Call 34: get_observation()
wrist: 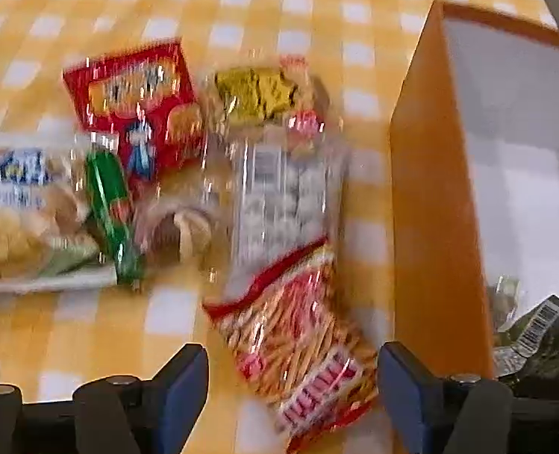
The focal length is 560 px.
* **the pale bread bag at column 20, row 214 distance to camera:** 28.1 centimetres.
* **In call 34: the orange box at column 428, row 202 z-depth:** 28.4 centimetres.
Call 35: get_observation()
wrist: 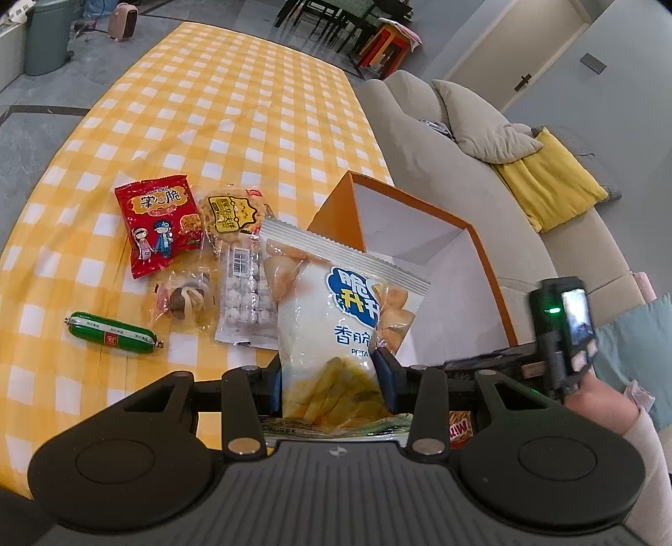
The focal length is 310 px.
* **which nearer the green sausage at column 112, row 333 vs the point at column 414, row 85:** The green sausage at column 112, row 333.
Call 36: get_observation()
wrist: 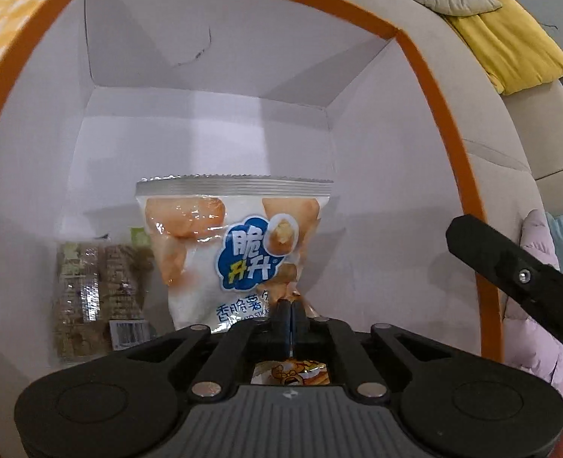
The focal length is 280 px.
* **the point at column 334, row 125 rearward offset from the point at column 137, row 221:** 7.4 centimetres.
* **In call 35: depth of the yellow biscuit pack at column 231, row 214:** 31.8 centimetres.
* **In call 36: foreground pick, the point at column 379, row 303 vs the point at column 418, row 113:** The point at column 418, row 113.
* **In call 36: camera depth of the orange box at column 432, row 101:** 13.8 centimetres.
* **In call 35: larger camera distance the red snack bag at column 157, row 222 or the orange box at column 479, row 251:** The orange box.
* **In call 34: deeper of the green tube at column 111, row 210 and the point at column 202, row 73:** The point at column 202, row 73.
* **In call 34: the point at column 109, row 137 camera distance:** 33.3 centimetres.
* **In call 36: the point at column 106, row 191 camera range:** 15.4 centimetres.
